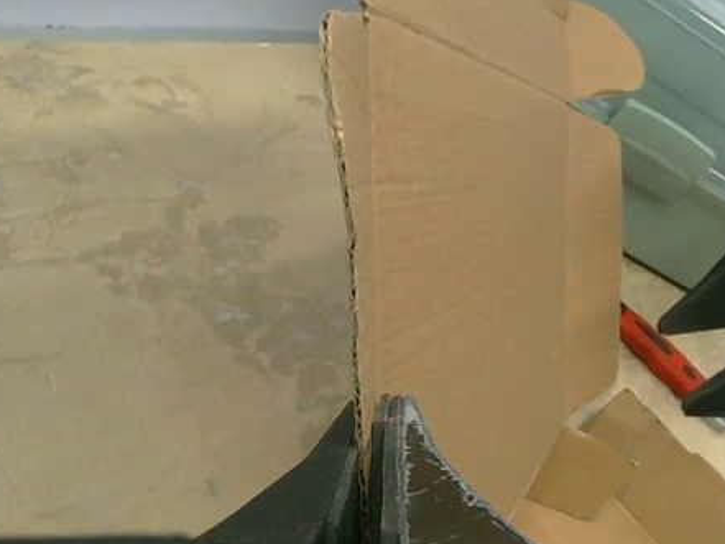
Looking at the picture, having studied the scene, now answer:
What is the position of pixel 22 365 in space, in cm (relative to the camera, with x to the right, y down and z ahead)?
(-16.3, 4.6, 35.3)

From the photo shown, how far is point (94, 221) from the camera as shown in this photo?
42.4 cm

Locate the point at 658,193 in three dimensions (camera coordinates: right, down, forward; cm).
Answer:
(25.1, -6.7, 57.9)

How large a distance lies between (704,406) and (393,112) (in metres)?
0.313

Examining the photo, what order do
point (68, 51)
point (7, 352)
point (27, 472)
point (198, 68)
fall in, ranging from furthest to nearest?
point (198, 68) > point (68, 51) > point (7, 352) > point (27, 472)

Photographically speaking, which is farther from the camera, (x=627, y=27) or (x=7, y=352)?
(x=627, y=27)

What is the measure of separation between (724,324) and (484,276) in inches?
11.19

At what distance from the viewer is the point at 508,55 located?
0.260 meters

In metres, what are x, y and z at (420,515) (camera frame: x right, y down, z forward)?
(0.007, 0.031, 0.088)

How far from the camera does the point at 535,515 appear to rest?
1.338 ft

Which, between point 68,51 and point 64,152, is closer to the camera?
point 64,152

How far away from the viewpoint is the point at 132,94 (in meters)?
0.504

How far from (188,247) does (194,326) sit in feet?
0.191

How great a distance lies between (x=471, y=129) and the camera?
0.724ft

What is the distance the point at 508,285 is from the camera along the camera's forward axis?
26.2 centimetres

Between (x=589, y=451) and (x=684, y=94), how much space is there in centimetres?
29.7

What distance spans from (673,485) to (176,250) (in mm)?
340

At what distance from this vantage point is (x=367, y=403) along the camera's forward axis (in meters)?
0.140

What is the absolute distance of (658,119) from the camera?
0.532m

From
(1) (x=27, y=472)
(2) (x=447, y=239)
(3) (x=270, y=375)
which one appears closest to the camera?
(2) (x=447, y=239)

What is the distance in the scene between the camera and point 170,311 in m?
0.407

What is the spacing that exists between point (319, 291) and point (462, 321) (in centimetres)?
25.7
